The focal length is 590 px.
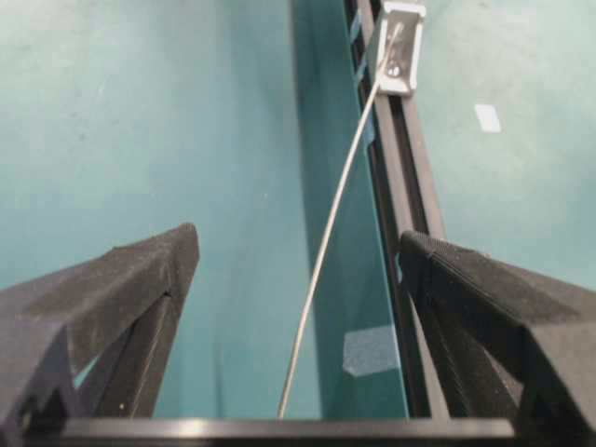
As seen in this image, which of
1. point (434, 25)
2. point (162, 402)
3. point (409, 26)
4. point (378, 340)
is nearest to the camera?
point (162, 402)

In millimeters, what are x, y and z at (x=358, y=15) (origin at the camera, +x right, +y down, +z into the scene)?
(35, -102, 294)

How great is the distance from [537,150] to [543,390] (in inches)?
10.25

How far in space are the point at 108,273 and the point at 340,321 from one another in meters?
0.151

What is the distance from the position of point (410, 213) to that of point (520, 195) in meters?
0.094

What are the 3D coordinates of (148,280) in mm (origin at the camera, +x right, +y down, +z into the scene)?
(-27, 12, 113)

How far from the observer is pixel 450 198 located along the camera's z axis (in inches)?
11.29

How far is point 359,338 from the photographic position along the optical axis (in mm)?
240

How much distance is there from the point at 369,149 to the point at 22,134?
0.511 feet

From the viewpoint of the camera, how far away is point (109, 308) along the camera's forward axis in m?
0.094

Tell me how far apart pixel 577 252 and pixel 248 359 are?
6.58 inches

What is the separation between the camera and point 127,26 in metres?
0.313

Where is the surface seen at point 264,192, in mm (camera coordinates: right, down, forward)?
(-11, -13, 271)

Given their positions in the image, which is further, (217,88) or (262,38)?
(262,38)

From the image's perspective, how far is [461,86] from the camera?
33.2cm

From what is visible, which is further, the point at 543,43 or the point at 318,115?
the point at 543,43

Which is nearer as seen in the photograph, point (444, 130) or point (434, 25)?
point (444, 130)

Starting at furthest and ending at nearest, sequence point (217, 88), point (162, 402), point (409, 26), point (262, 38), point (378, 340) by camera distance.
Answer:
point (262, 38)
point (217, 88)
point (409, 26)
point (378, 340)
point (162, 402)

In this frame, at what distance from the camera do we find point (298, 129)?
29.4 centimetres

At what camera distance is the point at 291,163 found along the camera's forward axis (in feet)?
0.926

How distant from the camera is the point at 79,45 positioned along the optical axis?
0.301 meters

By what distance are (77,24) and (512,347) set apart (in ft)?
0.946

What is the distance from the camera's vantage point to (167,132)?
0.919 feet
